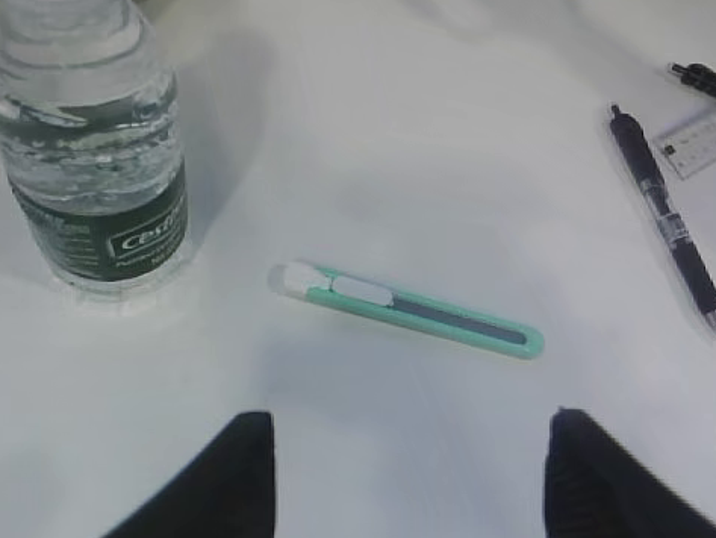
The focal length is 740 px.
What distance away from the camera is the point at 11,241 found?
33.6cm

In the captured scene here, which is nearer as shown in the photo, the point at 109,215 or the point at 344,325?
the point at 109,215

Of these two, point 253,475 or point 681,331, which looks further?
point 681,331

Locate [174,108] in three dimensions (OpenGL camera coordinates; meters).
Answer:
(-0.062, 0.054, -0.257)

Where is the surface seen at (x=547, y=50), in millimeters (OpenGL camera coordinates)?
(114, 131, -443)

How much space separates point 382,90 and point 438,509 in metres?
0.22

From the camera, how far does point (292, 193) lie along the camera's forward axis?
14.61 inches

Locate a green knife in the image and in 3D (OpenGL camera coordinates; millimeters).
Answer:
(407, 309), at (23, -19, -347)

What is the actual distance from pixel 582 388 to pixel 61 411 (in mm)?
231

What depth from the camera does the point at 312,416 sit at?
0.33 metres

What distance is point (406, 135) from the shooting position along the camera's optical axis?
0.40 metres

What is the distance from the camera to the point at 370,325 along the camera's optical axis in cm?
34.8

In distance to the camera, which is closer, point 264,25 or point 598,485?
point 598,485

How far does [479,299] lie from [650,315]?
0.301 ft

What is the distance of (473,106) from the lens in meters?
0.41

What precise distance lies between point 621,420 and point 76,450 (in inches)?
9.47

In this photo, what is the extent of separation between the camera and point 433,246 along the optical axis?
372mm

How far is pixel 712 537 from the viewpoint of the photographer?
3.17 inches
